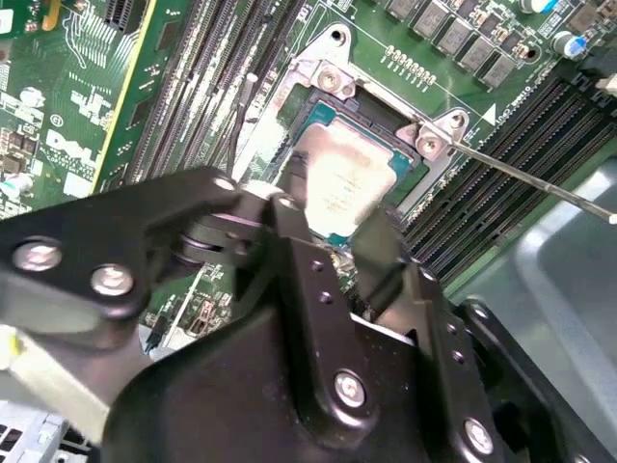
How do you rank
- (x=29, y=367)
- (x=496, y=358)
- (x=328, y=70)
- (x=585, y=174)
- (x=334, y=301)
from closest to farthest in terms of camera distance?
(x=29, y=367) < (x=334, y=301) < (x=496, y=358) < (x=328, y=70) < (x=585, y=174)

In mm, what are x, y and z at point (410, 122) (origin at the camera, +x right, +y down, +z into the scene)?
(40, -41, 149)

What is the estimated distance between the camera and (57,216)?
0.069 m

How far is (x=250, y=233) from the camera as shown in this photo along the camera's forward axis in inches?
4.06

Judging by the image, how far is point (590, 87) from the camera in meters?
0.129

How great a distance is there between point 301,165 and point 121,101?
6.2cm

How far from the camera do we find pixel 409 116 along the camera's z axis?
0.469 feet

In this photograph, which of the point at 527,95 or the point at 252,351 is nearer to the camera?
the point at 252,351

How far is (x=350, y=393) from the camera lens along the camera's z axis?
0.202ft

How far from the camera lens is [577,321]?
0.454ft

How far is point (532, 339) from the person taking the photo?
0.150 meters

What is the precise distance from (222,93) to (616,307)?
0.526ft

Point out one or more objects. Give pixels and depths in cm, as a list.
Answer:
- cpu (352, 177): 15.6 cm

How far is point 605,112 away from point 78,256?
0.568 ft

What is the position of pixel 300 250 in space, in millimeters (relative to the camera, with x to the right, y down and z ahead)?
(-2, 5, 89)

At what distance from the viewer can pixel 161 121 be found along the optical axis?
0.499 feet

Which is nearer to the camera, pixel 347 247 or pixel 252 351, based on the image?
pixel 252 351

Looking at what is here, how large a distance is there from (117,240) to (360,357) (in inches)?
1.96
